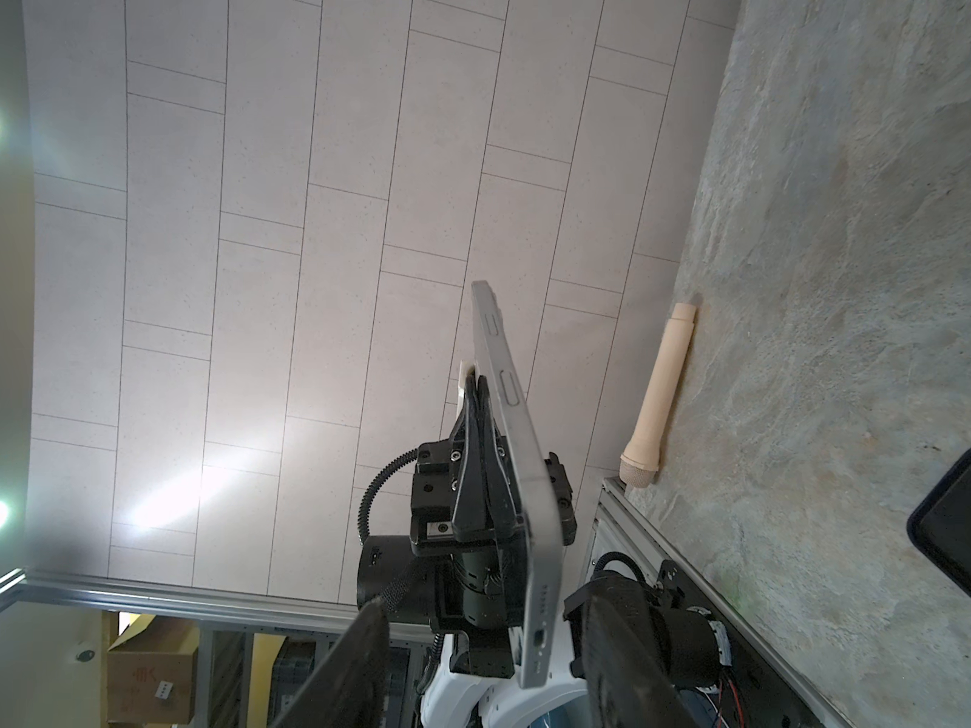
Does the end effector need a leftward or rightward shift to align with the phone located at column 536, row 629? Format: JSON
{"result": "right"}
2 cm forward along the gripper axis — would that still leave it short of the phone located at column 536, row 629? Format: JSON
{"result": false}
Is it an upward or downward move in the gripper's image to point at the phone located at column 536, row 629? Format: JSON
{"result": "down"}
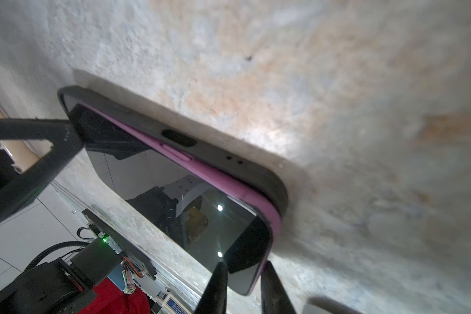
Does the end effector need a leftward or rightward shift to align with the black case located at column 209, row 151? Format: JSON
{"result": "left"}
Is it an upward or downward move in the gripper's image to point at the black case located at column 209, row 151? Format: JSON
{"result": "up"}
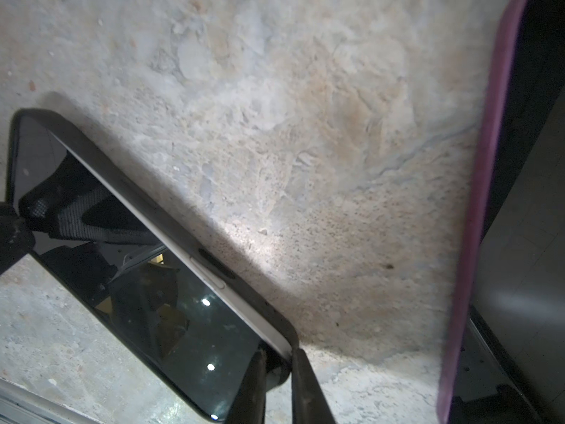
Does the end effector need a leftward or rightward shift to align with the purple-edged phone located at column 552, row 257? Format: JSON
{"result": "right"}
Is it an upward or downward move in the gripper's image to point at the purple-edged phone located at column 552, row 257? Format: JSON
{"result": "up"}
